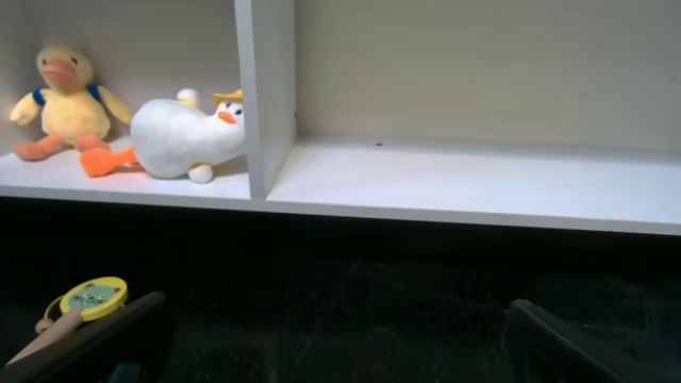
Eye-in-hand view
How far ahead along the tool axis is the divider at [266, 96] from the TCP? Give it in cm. 22.9
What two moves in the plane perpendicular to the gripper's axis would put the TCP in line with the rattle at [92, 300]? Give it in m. left 0.215; down 0.147
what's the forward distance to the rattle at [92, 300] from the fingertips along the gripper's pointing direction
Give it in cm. 14.1
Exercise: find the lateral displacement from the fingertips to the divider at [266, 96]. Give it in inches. left 2.6
